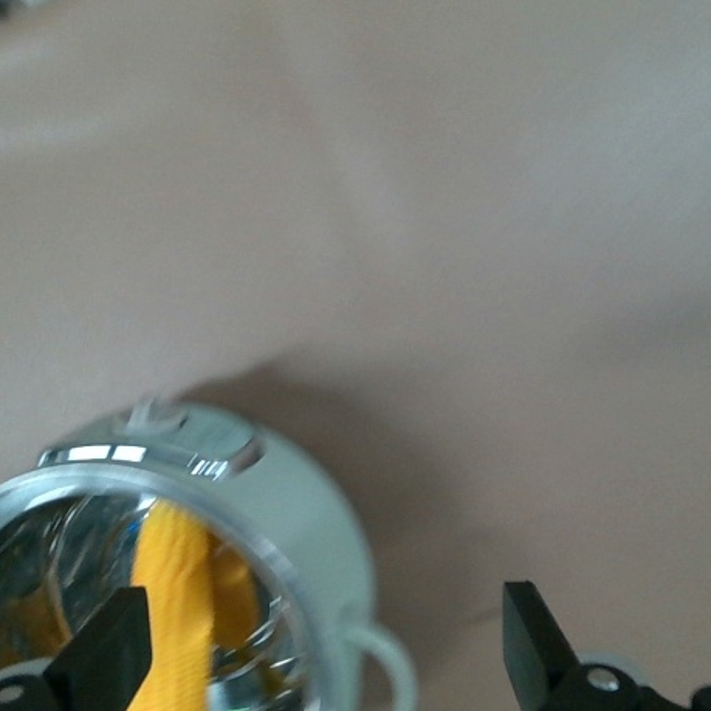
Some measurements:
pointing line of jaws within 1 in of the pot at <302, 513>
A. No
B. Yes

A.

Is the corn at <174, 635> on the left or right of the gripper as seen in the photo?
A. right
B. left

B.

What vertical offset, in the gripper frame, lies between the corn at <174, 635> and the gripper's approach axis?
A. up 3.4 in
B. down 3.4 in

B.

how far in front of the tool tip is the pot at <302, 513>, along the approach
A. 9.5 in
B. 6.6 in

B.

Say the depth of the corn at <174, 635>.
A. 11.8 in
B. 20.0 in
C. 7.0 in

A.

